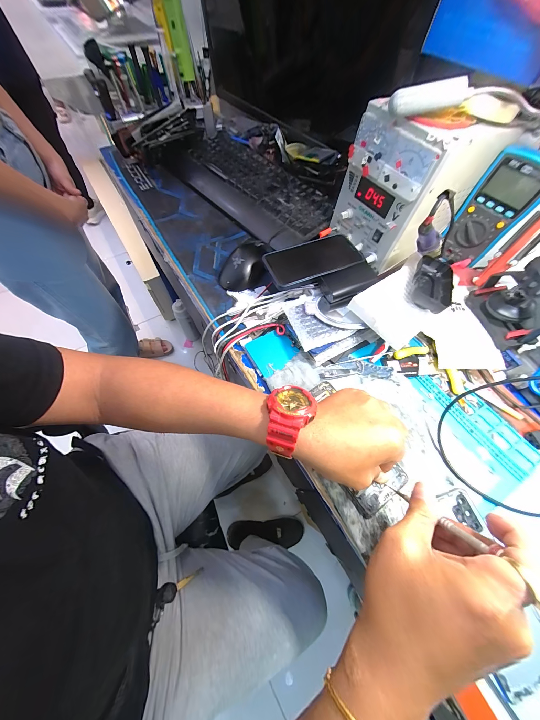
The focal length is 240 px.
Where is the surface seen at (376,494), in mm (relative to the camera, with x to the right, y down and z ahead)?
(125, 159, 281)

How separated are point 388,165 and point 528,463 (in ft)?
1.452

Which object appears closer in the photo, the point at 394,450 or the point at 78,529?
the point at 394,450

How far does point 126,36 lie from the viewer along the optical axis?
696mm

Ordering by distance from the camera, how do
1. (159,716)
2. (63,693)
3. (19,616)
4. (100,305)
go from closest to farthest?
(19,616) → (63,693) → (159,716) → (100,305)

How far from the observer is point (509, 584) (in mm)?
143

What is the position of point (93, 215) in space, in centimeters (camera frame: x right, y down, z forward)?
(-131.6, -107.7, 177.3)

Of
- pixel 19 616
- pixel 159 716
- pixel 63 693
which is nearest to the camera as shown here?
pixel 19 616

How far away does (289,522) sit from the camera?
0.898 meters

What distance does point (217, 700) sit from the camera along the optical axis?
1.128ft

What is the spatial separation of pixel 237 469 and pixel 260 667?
0.295 m

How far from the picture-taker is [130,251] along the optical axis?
1.523 m

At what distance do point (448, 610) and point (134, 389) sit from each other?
0.304m

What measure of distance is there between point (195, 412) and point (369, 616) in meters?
0.213

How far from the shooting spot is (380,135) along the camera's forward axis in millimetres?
332

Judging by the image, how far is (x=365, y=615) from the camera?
0.174m

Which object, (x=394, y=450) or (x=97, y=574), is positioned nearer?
(x=394, y=450)

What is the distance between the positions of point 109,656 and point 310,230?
2.237ft

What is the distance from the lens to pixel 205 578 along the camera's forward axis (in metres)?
0.430

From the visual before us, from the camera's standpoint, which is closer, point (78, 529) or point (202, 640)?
point (78, 529)

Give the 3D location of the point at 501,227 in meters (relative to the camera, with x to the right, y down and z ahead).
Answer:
(0.385, -0.220, 0.395)

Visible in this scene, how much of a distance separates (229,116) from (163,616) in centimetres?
124.7

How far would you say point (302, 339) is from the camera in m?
0.345
